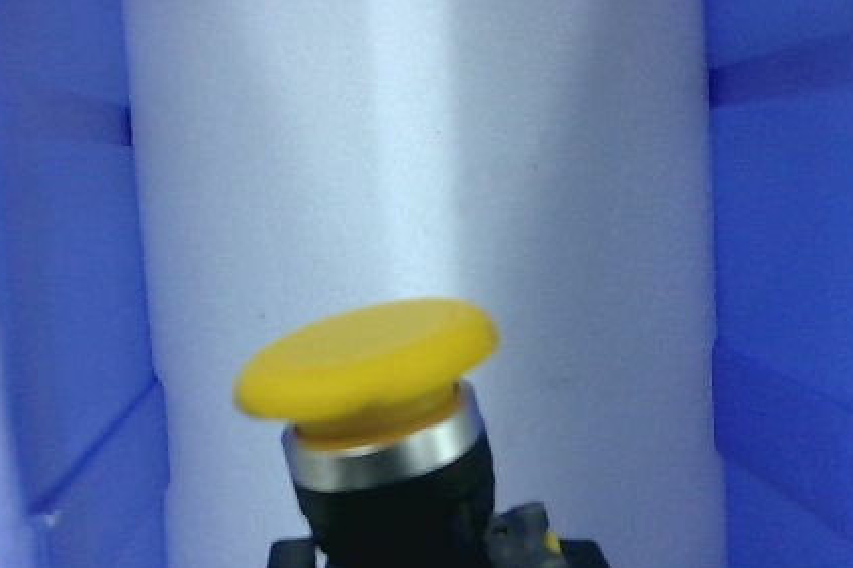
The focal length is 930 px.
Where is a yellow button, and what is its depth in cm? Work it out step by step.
Location: (364, 376)
Endpoints: (243, 411), (496, 339)
Apparent size = √((496 − 243)² + (411 − 339)²) = 263 px
Real size ≈ 4.3 cm
Depth = focal length × real size ÷ apparent size = 930 × 4.3 ÷ 263 = 15.2 cm
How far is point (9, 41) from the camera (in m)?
0.188
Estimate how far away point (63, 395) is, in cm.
21.0
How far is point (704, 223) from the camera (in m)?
0.293
